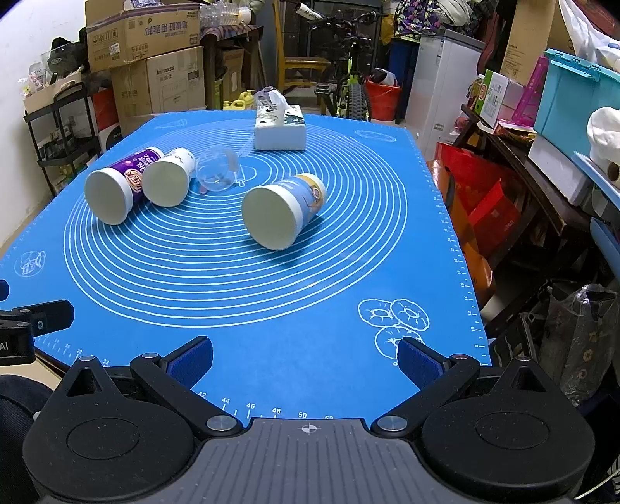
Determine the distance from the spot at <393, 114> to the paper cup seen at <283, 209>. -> Around 208.4 cm.
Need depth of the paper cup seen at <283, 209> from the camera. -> Roughly 26.5 cm from the viewpoint.
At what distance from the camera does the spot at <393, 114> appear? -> Roughly 187.9 cm from the viewpoint.
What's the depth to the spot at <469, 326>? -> The depth is 25.2 cm.
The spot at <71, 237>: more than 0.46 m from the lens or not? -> no
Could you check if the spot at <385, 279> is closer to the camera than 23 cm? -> no
